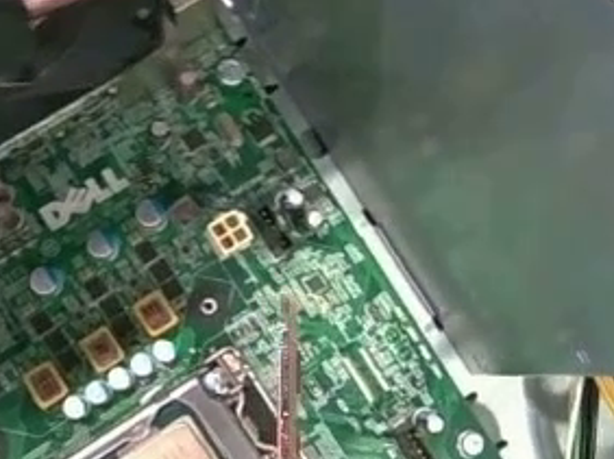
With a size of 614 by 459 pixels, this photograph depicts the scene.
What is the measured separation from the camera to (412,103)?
0.20 meters

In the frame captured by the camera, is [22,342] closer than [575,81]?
No

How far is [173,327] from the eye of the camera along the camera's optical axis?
0.25m

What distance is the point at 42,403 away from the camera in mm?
231

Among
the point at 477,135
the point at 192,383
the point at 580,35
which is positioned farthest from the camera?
the point at 192,383

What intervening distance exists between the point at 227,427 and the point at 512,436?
0.09 meters

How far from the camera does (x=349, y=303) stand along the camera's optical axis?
0.26 metres

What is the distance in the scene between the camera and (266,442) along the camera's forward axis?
24.4 cm

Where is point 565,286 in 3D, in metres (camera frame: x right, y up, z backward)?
(0.055, -0.012, -0.188)

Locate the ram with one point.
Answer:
[288, 436]

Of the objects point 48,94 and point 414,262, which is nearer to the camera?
point 48,94

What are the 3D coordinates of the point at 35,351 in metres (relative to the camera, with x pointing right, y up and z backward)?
(-0.078, -0.035, -0.241)

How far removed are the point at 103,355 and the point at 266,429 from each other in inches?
2.02

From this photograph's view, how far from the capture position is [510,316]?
8.77 inches

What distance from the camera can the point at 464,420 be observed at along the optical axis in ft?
0.85

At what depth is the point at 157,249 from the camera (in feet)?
0.83

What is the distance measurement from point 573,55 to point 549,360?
0.10 meters

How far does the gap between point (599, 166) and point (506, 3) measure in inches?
1.26
